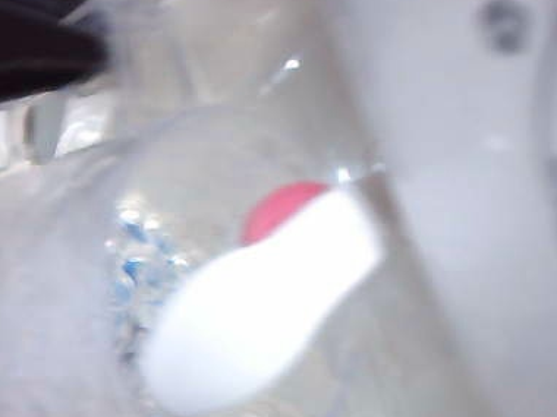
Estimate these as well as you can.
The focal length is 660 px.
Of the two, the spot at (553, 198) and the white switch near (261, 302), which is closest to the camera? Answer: Looks like the spot at (553, 198).
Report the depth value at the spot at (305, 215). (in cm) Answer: That's 10.9 centimeters.
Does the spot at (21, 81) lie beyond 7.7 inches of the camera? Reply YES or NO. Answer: NO.
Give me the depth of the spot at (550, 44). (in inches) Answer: It's about 2.6 inches away.
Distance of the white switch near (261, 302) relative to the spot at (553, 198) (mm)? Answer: About 48 millimeters apart.
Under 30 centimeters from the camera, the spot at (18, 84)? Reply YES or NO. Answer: YES.
